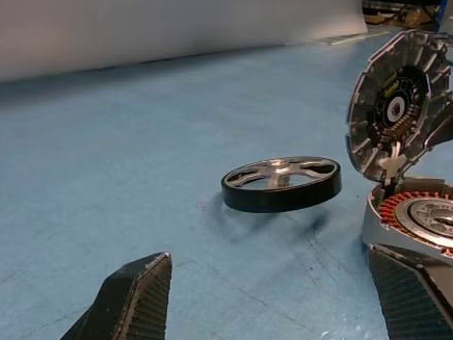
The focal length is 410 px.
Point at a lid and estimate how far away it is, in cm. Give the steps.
Location: (400, 95)
Endpoints: (363, 173), (431, 34)
Span in the image = √((431 - 363)² + (173 - 34)²) = 155 px
Real span ≈ 8.8 cm
Depth = focal length × real span / span in the image = 410 × 8.8 / 155 = 23.3 cm
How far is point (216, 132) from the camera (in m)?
0.423
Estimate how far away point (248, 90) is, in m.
0.568
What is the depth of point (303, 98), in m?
0.555
